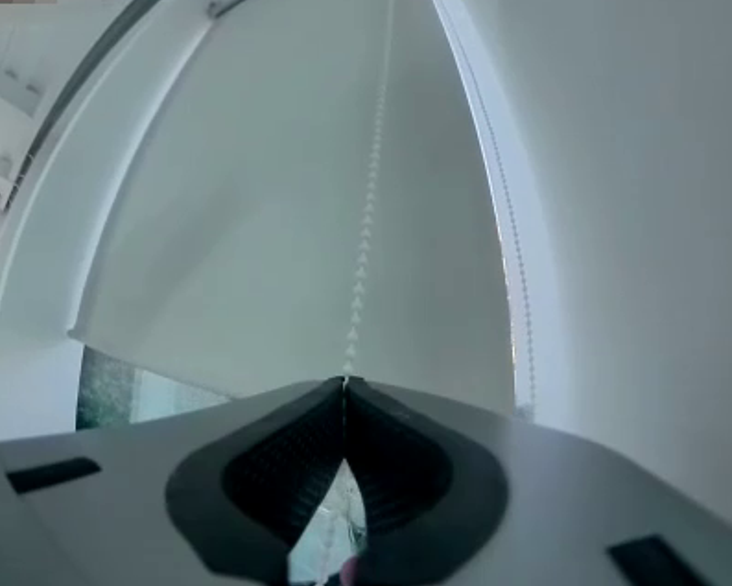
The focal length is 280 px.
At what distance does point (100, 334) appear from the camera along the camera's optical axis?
1.224 ft

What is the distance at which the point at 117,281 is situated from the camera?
0.38m

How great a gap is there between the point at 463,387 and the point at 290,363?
0.466 ft

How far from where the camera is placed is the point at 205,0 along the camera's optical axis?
1.935 ft

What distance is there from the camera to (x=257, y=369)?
25.2 cm

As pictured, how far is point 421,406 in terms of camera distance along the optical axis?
89 millimetres

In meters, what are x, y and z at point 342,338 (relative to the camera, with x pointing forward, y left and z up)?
(0.227, 0.019, -0.037)

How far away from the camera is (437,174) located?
0.768 feet

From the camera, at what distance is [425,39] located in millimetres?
277

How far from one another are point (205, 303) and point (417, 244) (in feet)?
0.80

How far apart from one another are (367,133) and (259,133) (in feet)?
0.58

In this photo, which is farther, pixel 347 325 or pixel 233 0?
pixel 233 0

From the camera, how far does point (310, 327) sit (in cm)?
24.0

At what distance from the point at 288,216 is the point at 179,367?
0.719 ft

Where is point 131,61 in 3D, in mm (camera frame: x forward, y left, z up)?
(441, 641, 600)

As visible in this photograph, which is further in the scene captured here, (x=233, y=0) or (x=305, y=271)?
(x=233, y=0)

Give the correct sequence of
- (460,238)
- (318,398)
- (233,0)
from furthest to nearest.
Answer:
(233,0)
(460,238)
(318,398)
